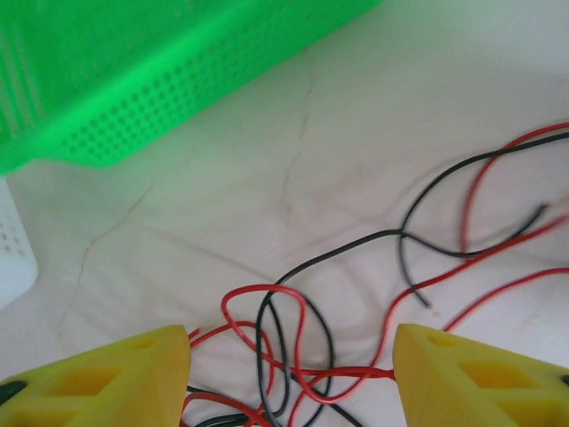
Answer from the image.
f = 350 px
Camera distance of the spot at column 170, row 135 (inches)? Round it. roughly 10 inches
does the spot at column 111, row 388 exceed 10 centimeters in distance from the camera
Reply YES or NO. NO
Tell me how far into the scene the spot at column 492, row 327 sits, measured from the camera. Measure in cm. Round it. roughly 19 centimeters
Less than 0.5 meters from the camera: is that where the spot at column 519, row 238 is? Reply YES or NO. YES
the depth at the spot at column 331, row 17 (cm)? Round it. roughly 23 centimeters
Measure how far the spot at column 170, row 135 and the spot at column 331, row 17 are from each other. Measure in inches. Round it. roughly 6 inches
